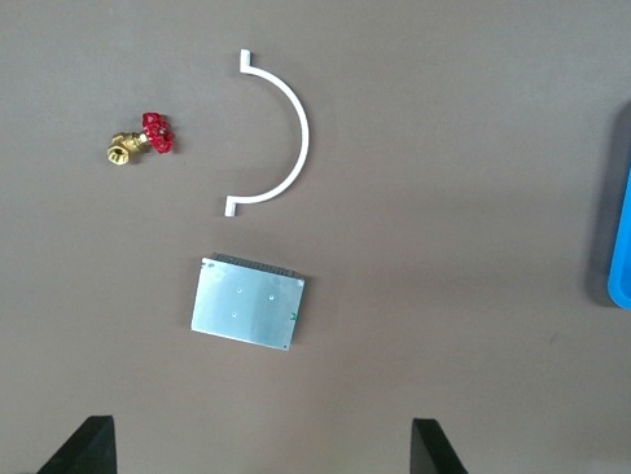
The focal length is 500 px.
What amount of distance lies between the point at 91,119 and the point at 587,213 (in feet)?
2.089

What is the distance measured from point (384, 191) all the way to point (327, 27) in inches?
8.13

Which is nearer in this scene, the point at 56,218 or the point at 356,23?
the point at 356,23

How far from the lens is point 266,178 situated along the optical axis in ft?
2.092

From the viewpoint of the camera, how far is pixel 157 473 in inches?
28.42

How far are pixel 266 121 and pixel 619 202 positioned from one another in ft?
1.497

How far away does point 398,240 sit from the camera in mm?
654

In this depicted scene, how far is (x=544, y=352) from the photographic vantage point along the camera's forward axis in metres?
0.687

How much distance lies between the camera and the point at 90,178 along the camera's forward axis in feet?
2.086

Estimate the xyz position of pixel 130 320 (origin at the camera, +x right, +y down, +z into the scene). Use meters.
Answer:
(-0.255, 0.115, 0.674)

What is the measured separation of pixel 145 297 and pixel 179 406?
0.549 ft

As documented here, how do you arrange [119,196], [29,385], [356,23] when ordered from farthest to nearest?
[29,385]
[119,196]
[356,23]

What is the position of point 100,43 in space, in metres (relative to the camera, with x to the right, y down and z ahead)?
(-0.261, -0.234, 0.603)

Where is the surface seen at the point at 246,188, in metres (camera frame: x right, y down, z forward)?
(-0.088, -0.061, 0.640)

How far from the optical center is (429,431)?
0.138 metres

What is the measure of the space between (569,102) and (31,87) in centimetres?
65.9

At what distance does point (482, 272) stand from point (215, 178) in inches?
14.43

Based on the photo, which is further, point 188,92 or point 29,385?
point 29,385

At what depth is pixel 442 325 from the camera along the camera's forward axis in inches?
26.67

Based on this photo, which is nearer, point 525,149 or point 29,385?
point 525,149

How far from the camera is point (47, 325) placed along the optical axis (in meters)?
0.674

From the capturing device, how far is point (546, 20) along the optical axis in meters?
0.604

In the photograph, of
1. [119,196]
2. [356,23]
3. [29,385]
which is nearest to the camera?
[356,23]
